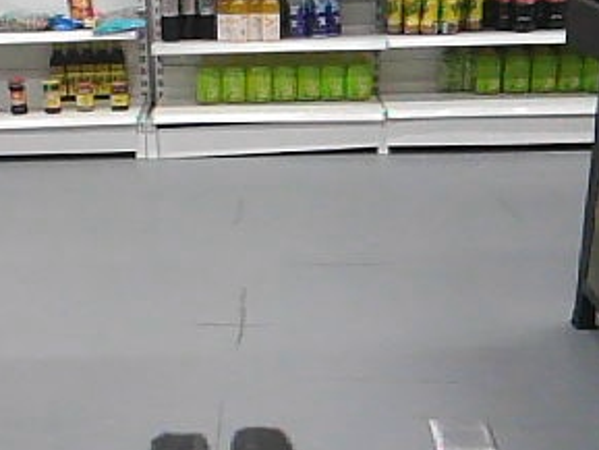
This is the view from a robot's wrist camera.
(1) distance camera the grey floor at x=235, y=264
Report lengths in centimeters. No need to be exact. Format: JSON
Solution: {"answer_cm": 285}
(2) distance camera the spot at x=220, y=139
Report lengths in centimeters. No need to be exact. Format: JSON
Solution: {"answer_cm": 391}
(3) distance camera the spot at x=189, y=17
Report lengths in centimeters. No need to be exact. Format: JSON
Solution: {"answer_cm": 393}
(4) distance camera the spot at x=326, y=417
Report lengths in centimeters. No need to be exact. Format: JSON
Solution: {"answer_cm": 205}
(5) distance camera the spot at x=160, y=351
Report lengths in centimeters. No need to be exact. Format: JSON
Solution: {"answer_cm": 233}
